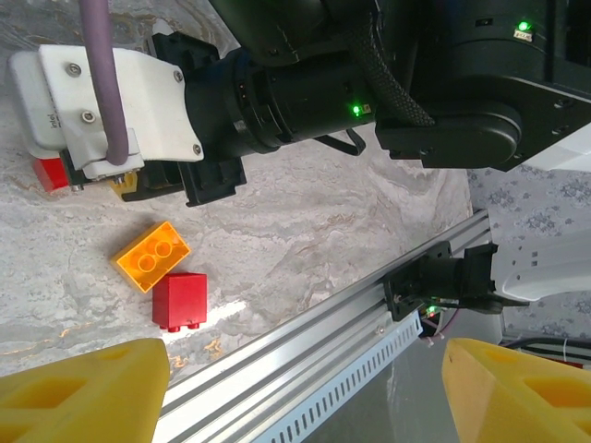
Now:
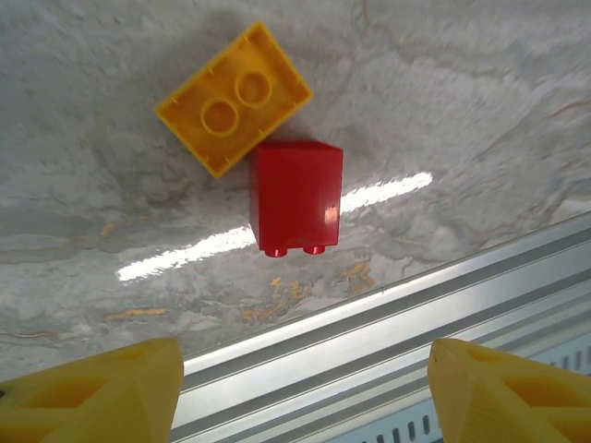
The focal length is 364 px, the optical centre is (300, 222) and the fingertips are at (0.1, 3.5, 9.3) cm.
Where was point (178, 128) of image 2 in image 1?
[127, 270]
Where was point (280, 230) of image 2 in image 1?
[178, 314]
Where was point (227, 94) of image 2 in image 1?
[151, 252]
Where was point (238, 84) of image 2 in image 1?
[156, 247]
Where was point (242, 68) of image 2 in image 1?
[158, 240]
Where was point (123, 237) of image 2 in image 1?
[74, 337]
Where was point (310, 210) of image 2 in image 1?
[192, 304]
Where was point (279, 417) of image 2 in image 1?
out of view
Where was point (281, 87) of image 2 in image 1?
[175, 248]
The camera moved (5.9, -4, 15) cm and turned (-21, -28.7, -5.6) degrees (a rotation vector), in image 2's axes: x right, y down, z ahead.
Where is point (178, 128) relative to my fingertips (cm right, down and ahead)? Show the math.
Same point in image 1: (127, 270)
Lens distortion: small
Corrected for the turn = (127, 270) rotated by (21, 28.7, 5.6) degrees = (324, 127)
Disparity in x = 324 - 178 = 146 px
Pixels from centre = 324 - 300 = 24 px
Depth = (focal length * move right - pixels from centre * move ahead) / disparity = (364 * 5.9 - 24 * 15) / 146 = (2147.6 - 360) / 146 = 1787.6 / 146 = 12.2 cm
Right of the camera = (x - centre x) * depth / focal length = (178 - 300) * 12.2 / 364 = -4.1 cm
Down from the camera = (y - centre y) * depth / focal length = (128 - 222) * 12.2 / 364 = -3.2 cm
Offset = (right, down, depth) - fingertips = (-4.1, -3.2, 12.2) - (0.1, 3.5, 9.3) = (-4.2, -6.7, 2.9) cm
Between the fingers? no
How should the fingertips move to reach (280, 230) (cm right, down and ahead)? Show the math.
Same point in image 1: (178, 314)
Lens distortion: small
Corrected for the turn = (178, 314) rotated by (21, 28.7, 5.6) degrees = (366, 172)
Disparity in x = 366 - 280 = 86 px
Pixels from centre = 366 - 300 = 66 px
Depth = (focal length * move right - pixels from centre * move ahead) / disparity = (364 * 5.9 - 66 * 15) / 86 = (2147.6 - 990) / 86 = 1157.6 / 86 = 13.5 cm
Right of the camera = (x - centre x) * depth / focal length = (280 - 300) * 13.5 / 364 = -0.7 cm
Down from the camera = (y - centre y) * depth / focal length = (230 - 222) * 13.5 / 364 = 0.3 cm
Offset = (right, down, depth) - fingertips = (-0.7, 0.3, 13.5) - (0.1, 3.5, 9.3) = (-0.8, -3.2, 4.2) cm
Between the fingers? no
